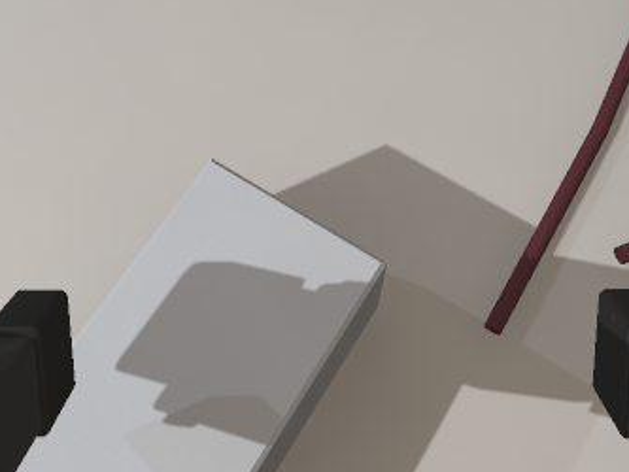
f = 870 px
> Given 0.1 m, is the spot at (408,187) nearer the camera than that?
No.
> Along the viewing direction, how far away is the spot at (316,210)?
21.7 cm.
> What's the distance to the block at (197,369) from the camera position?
16.9 cm.
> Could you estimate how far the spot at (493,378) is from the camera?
20.3 cm.
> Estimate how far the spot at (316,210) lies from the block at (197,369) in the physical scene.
6.2 cm.
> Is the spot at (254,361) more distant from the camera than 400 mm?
No.
